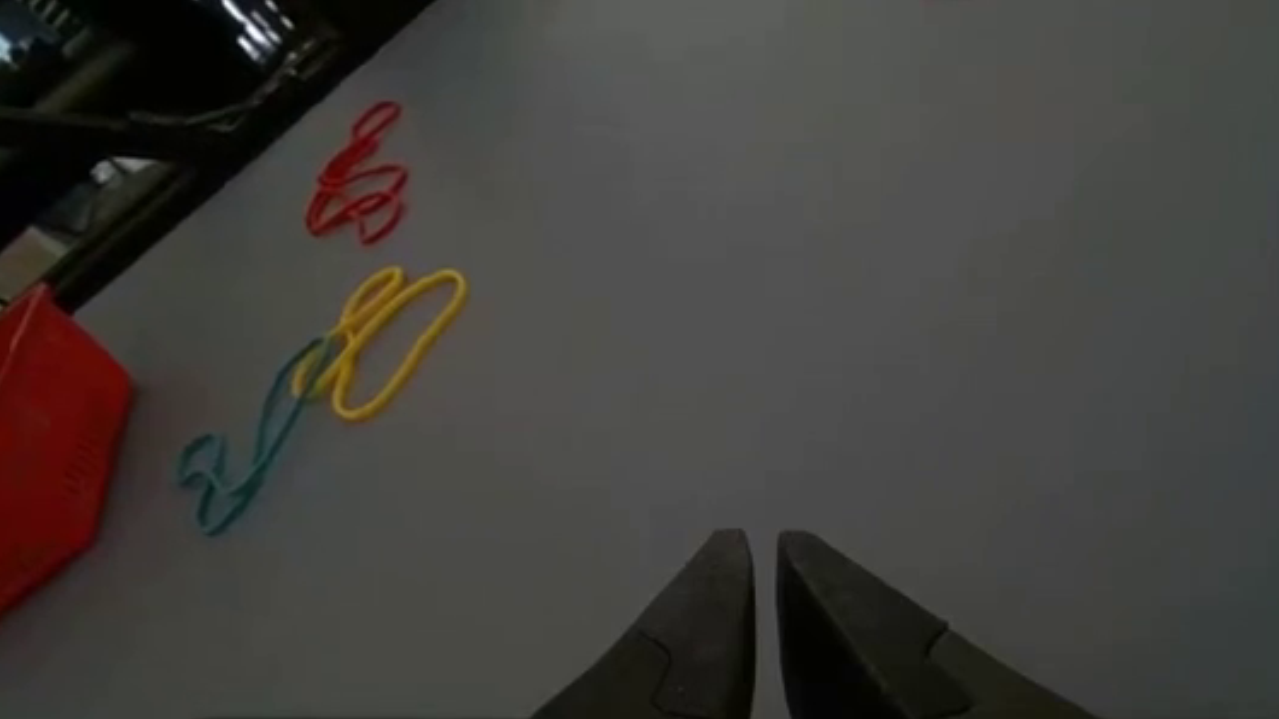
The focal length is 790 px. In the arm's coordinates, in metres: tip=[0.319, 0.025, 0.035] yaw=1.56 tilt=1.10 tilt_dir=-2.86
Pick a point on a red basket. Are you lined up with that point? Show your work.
Red basket: at (25, 396)
Where the gripper would land if lowered vertically: (882, 672)
Error right in the picture ≈ -0.332 m
Error up in the picture ≈ 0.160 m
Picture right, in the arm's axes = (cos(yaw), sin(yaw)) = (cos(1.56), sin(1.56)) = (0.011, 1.000)
Picture up, in the arm's axes = (-sin(yaw), cos(yaw)) = (-1.000, 0.011)
Move = error right · picture right + error up · picture up = -0.332 · (0.011, 1.000) + 0.160 · (-1.000, 0.011) = (-0.164, -0.330) m
Target = tip + move = (0.319, 0.025) + (-0.164, -0.330) = (0.155, -0.305) m
Length of the move = √((-0.164)² + (-0.330)²) = 0.369 m
Lined up (within 0.02 m)? 0.369 ≥ 0.02, so no
